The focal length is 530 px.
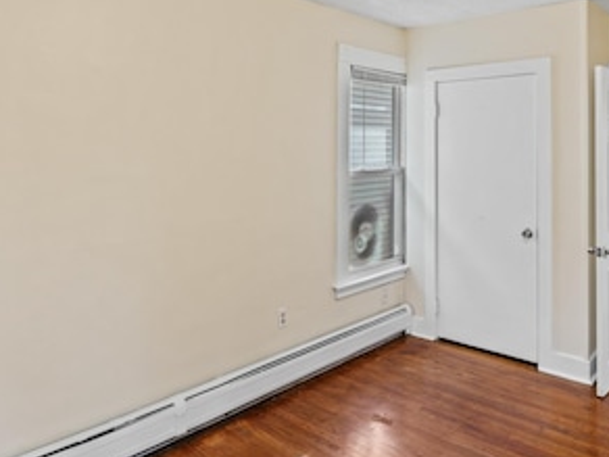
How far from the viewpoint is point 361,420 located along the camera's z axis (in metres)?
3.08

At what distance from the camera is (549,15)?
10.7ft

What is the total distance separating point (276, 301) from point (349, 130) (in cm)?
127

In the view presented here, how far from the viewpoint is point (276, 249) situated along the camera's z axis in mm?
3306

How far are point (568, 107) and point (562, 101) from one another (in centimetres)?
6

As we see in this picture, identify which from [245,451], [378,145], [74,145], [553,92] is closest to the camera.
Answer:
[74,145]

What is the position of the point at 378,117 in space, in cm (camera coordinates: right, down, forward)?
(58, -87, 393)

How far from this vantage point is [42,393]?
2.42 meters

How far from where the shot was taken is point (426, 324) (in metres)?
4.25

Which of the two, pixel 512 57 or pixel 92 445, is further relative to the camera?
pixel 512 57

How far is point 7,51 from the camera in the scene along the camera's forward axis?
2.11m

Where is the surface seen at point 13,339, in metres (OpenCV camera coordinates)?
(-1.19, 0.42, 2.31)

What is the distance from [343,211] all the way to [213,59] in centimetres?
145

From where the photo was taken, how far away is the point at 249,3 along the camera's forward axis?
9.56 feet

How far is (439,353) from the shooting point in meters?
3.97

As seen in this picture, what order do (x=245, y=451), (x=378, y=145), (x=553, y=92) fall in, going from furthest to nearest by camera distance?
1. (x=378, y=145)
2. (x=553, y=92)
3. (x=245, y=451)

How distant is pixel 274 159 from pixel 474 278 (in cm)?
179

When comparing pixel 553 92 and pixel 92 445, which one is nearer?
pixel 92 445

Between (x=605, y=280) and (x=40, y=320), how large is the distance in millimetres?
3146

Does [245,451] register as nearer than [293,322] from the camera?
Yes

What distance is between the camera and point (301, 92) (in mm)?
3301

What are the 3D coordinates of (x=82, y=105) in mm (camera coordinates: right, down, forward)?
(-1000, -574, 2350)

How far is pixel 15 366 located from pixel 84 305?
34 centimetres
